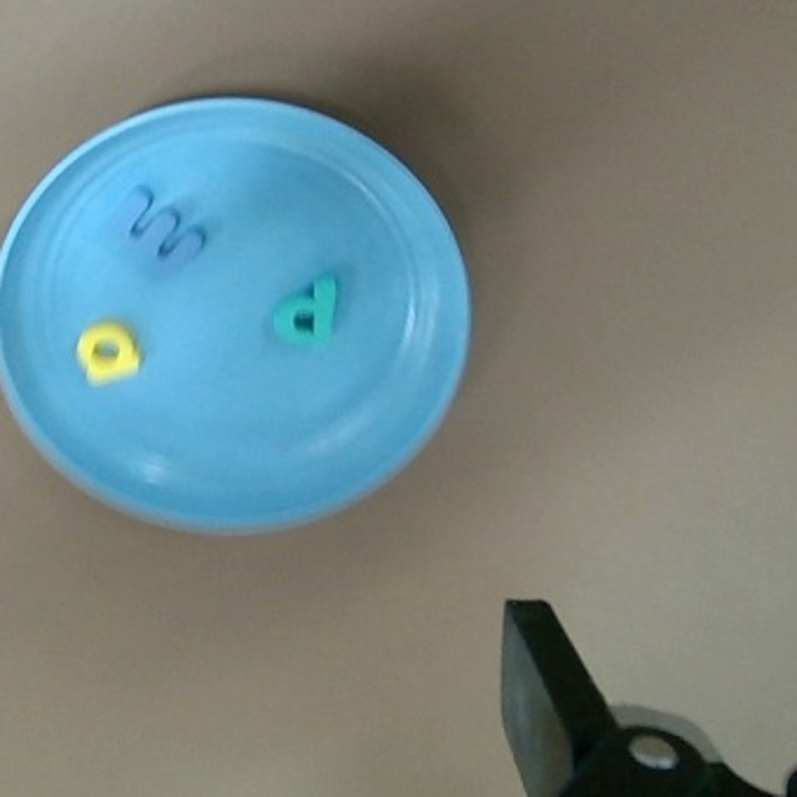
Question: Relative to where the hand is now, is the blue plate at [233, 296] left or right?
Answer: left

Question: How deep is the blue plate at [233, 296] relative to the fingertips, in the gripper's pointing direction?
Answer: 232 mm

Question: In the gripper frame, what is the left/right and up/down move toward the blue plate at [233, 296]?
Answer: left 17 mm / up 34 mm

